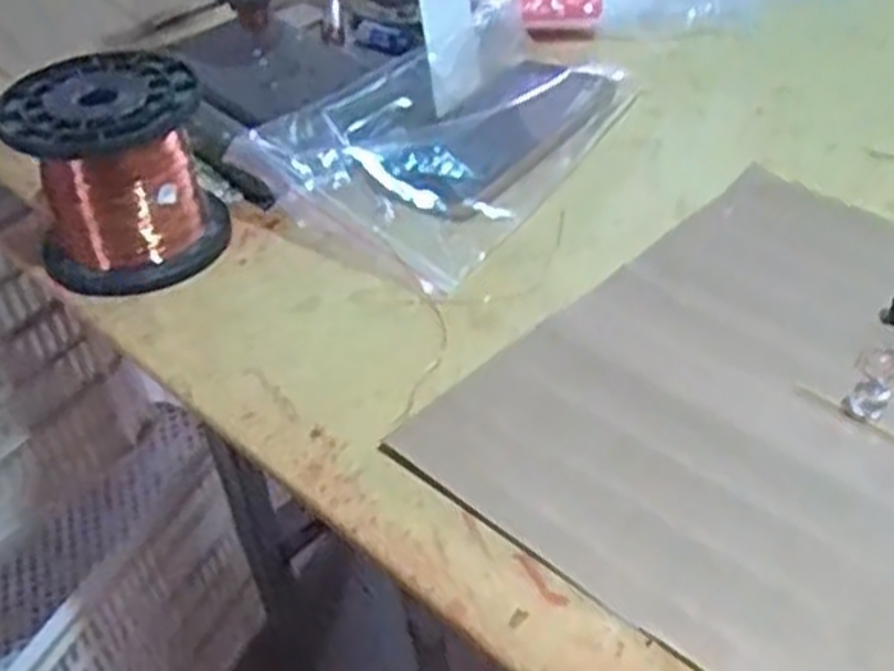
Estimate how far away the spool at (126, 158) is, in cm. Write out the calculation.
Edge pixels: (84, 54), (140, 294)
Real size ≈ 12.9 cm
Size in pixels = sqrt((140 - 84)^2 + (294 - 54)^2) = 246 px
Focal length ≈ 1060 px
Depth = focal length * real size / size in pixels = 1060 * 12.9 / 246 = 55.6 cm
